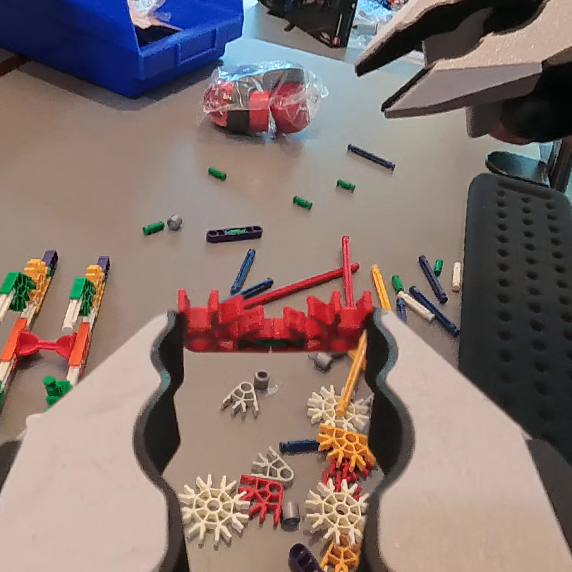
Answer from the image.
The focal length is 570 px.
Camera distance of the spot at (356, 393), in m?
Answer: About 0.359 meters
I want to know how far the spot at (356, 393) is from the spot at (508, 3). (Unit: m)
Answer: About 0.217 meters
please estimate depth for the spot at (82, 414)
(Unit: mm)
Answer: About 95 millimeters
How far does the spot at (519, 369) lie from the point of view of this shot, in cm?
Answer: About 37.1 centimeters
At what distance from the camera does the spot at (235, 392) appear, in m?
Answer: About 0.338 meters
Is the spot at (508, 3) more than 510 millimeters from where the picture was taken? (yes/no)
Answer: No
